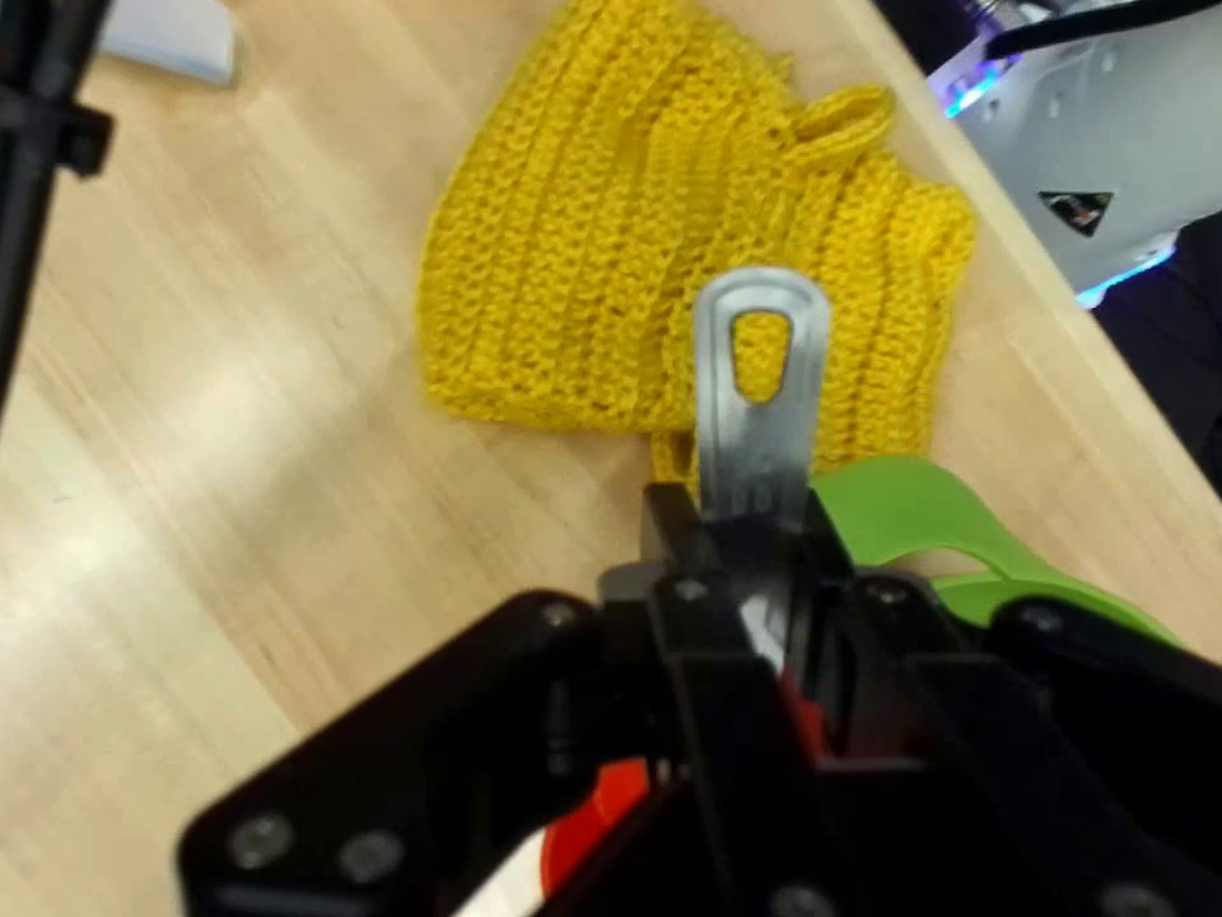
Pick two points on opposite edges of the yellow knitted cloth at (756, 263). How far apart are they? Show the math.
Physical size ≈ 19.5 cm
Endpoints: (457, 171), (947, 323)
Apparent size = √((947 - 457)² + (323 - 171)²) = 513 px
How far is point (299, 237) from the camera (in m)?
0.324
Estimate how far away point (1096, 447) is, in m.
0.400
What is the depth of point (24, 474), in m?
0.295
